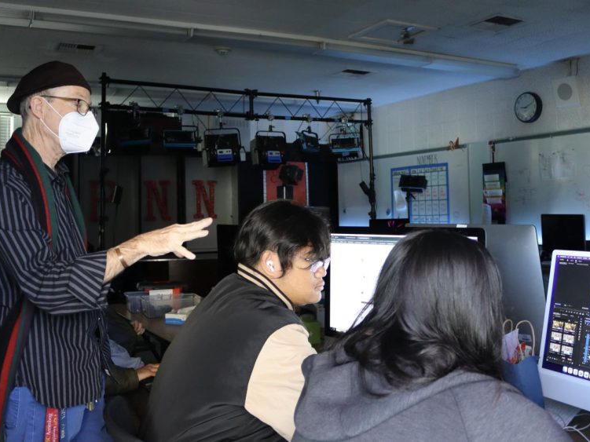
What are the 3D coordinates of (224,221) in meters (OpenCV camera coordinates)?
(-1.15, 0.01, 9.38)

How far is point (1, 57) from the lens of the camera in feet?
20.7

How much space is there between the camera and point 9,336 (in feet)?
4.64

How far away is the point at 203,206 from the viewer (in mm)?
9146

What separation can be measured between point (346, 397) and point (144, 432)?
66cm

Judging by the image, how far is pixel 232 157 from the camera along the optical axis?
7.97 m

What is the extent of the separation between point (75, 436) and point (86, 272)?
0.48 metres

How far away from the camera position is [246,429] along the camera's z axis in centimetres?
123

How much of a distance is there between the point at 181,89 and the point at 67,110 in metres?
6.21

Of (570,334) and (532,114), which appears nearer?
(570,334)

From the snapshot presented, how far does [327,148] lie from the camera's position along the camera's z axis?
9845mm

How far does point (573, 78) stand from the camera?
21.4 ft

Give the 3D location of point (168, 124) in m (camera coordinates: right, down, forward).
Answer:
(-2.02, -1.54, 9.19)

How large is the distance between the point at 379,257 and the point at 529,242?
0.51 meters

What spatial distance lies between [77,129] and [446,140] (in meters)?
7.11

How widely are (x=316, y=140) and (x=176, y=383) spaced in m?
7.65

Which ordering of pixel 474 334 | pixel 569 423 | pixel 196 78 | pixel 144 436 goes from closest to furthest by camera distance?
pixel 474 334 < pixel 144 436 < pixel 569 423 < pixel 196 78

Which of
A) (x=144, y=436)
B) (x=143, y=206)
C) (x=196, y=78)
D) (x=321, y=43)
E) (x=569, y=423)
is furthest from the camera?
(x=143, y=206)

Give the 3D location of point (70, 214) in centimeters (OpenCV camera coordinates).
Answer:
(-63, -2, 162)

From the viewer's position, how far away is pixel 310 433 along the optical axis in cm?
87

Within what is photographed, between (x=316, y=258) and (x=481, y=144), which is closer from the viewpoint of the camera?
(x=316, y=258)

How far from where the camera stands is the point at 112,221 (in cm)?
881
